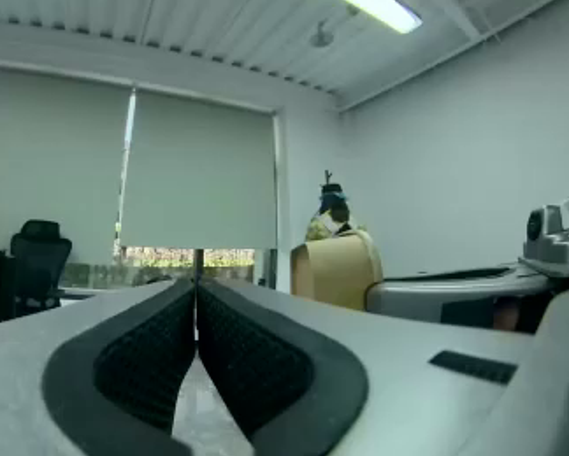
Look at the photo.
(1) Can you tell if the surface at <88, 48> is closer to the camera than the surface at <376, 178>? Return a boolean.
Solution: True
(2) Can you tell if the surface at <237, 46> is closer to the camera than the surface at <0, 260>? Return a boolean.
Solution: False
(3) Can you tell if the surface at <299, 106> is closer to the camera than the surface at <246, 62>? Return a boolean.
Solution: False
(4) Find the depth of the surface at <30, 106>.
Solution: 1.45 meters
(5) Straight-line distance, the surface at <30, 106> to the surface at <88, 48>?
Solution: 0.80 meters
